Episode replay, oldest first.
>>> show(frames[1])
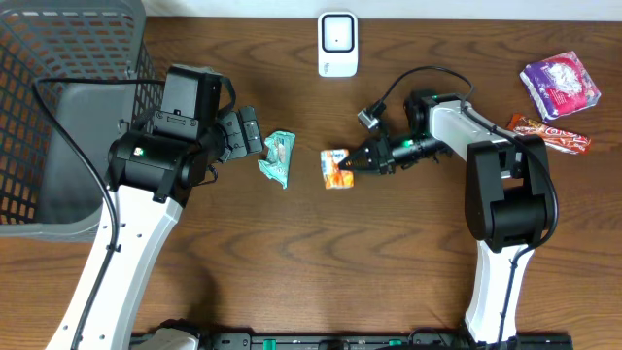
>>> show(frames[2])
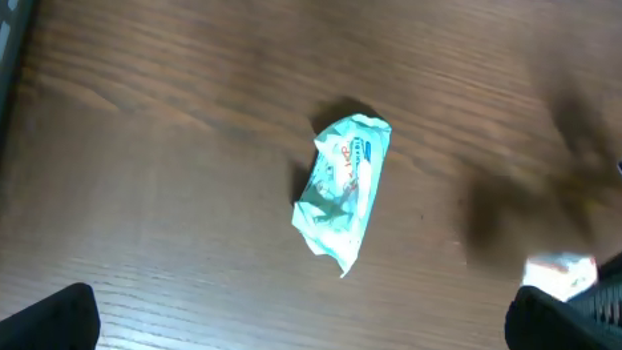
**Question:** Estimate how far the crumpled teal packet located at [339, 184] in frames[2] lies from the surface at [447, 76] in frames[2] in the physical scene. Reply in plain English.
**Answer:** 15.1 cm or so.

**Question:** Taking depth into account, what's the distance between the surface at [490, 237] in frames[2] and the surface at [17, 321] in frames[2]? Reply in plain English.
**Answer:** Somewhere around 37.3 cm.

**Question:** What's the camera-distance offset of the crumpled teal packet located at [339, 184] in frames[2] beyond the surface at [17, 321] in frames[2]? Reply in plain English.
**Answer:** 25.3 cm, approximately.

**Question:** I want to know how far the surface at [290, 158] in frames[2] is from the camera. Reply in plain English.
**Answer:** 35.3 cm or so.

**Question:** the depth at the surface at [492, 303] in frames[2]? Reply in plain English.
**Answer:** Its depth is about 37.8 cm.

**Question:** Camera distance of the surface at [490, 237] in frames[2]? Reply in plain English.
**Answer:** It's about 38.3 cm away.

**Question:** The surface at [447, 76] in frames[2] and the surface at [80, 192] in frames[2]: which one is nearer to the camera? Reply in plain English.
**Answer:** The surface at [80, 192] in frames[2] is closest.

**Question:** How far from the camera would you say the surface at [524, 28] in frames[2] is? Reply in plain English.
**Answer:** It's about 40.9 cm away.

